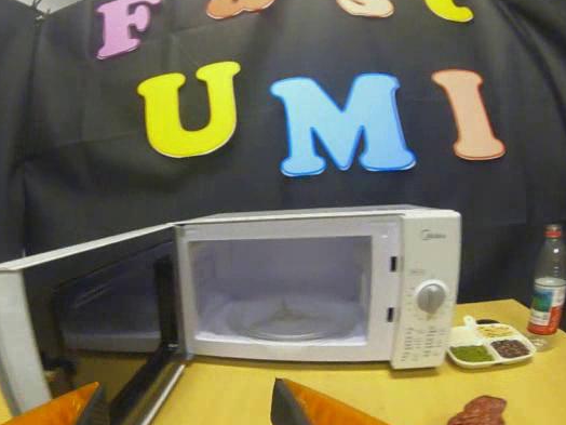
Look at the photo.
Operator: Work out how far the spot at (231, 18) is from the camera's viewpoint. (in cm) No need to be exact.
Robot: 90cm
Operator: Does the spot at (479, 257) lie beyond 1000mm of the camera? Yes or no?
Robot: no
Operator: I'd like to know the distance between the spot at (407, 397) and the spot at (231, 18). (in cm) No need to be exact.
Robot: 109cm
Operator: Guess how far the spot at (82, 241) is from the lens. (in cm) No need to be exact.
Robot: 88cm
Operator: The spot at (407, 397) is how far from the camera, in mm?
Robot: 352mm
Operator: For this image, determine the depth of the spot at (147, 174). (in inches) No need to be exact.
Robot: 35in
